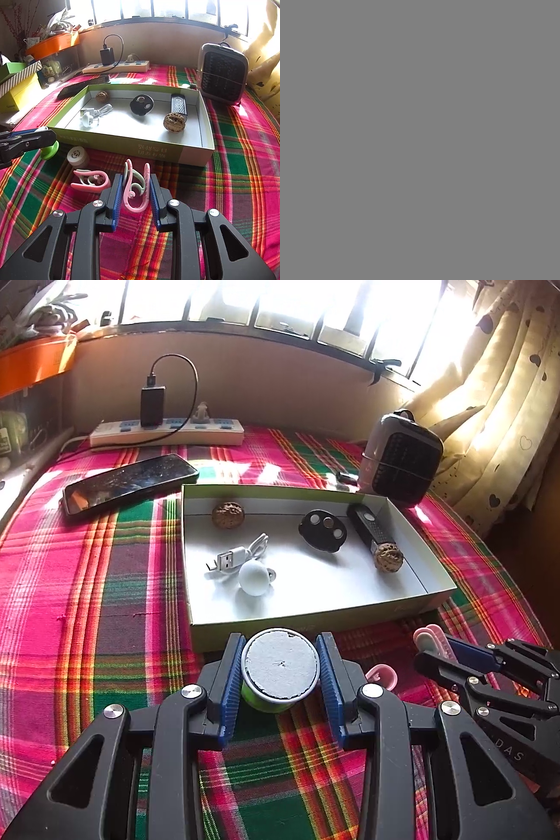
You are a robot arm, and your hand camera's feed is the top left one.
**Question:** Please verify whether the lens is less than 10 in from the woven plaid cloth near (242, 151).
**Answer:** Yes

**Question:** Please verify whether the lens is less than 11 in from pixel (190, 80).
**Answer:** No

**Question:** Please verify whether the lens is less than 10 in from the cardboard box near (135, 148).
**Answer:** Yes

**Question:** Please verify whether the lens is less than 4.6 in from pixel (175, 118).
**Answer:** No

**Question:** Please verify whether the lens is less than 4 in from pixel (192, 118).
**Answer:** No

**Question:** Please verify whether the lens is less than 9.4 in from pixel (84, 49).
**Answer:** No

